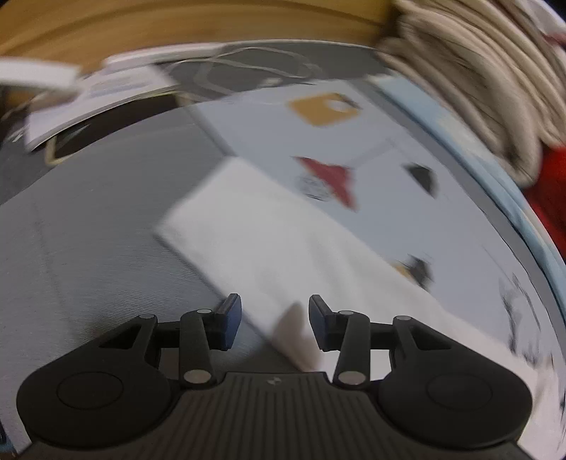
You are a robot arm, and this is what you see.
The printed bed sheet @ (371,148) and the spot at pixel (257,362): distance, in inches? 11.5in.
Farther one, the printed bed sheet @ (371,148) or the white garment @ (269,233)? The printed bed sheet.
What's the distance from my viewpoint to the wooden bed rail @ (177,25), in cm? 30.1cm.
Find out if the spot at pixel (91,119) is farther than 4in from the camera Yep.
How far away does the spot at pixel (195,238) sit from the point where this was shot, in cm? 19.8cm.
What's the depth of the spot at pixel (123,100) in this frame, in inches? 9.8in.
